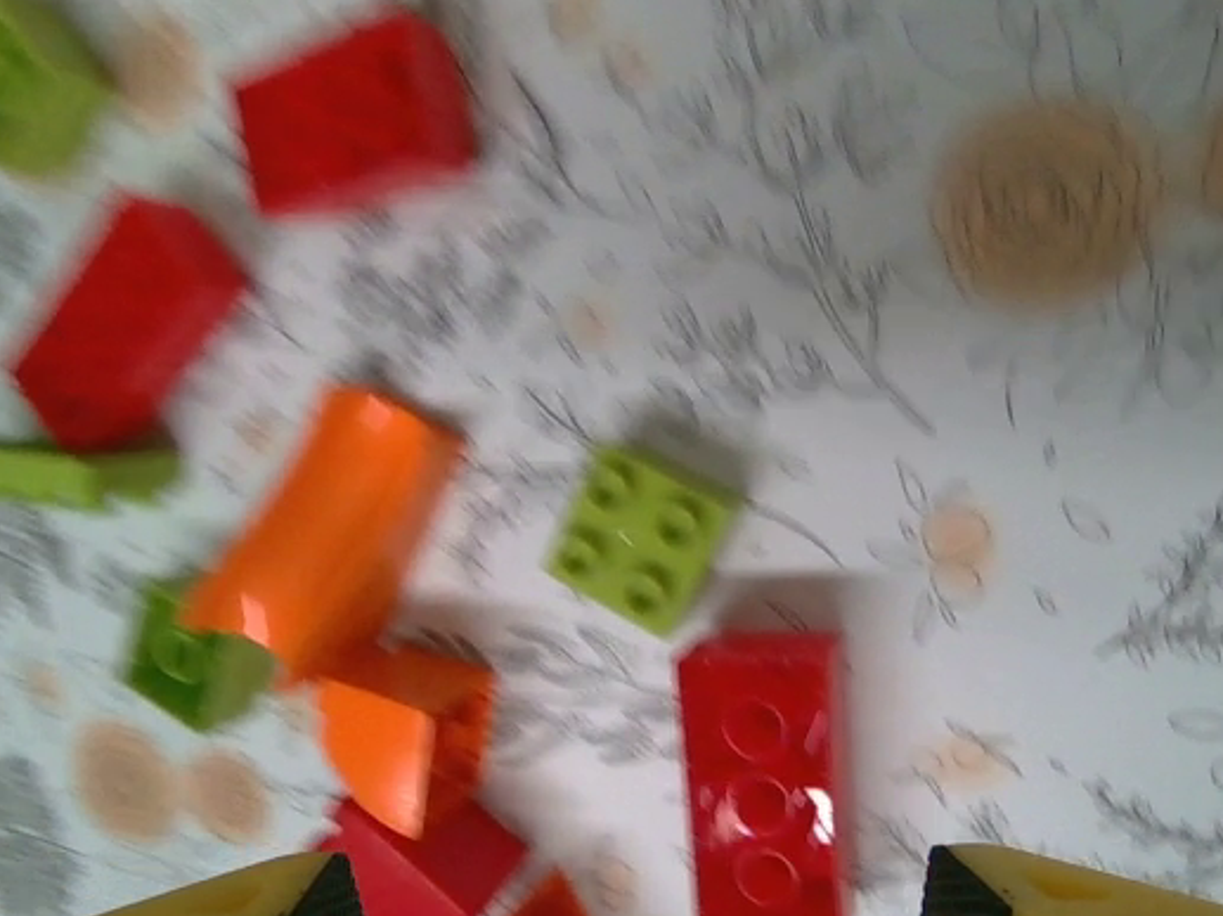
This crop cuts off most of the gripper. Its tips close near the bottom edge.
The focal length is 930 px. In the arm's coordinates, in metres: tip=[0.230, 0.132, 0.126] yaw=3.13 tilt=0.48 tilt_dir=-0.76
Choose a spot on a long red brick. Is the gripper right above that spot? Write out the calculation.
Long red brick: pixel (760, 789)
Spot straight below the gripper: (806, 668)
Error right in the picture ≈ -0.010 m
Error up in the picture ≈ -0.026 m
Picture right, in the arm's axes = (cos(yaw), sin(yaw)) = (cos(3.13), sin(3.13)) = (-1.000, 0.012)
Picture up, in the arm's axes = (-sin(yaw), cos(yaw)) = (-0.012, -1.000)
Move = error right * picture right + error up * picture up = -0.010 * (-1.000, 0.012) + (-0.026) * (-0.012, -1.000) = (0.010, 0.026) m
Target = tip + move = (0.230, 0.132) + (0.010, 0.026) = (0.240, 0.158) m
Length of the move = sqrt(0.010^2 + 0.026^2) = 0.028 m
Lined up (within 0.02 m)? 0.028 >= 0.02, so no
